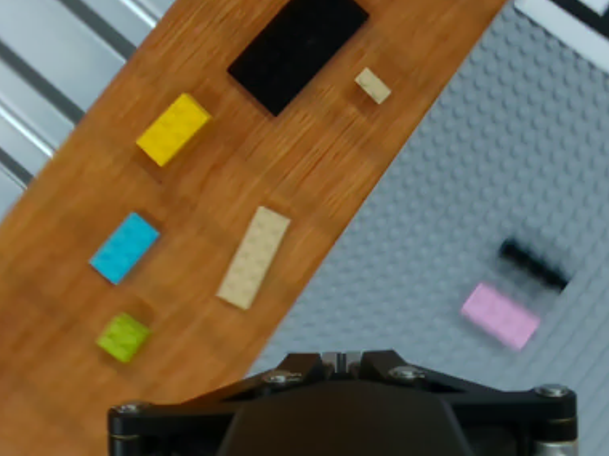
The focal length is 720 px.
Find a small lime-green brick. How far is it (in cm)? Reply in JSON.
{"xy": [122, 338], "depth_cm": 33.5}
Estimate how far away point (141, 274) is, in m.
0.337
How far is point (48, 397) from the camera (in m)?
0.336
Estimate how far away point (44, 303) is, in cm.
33.7
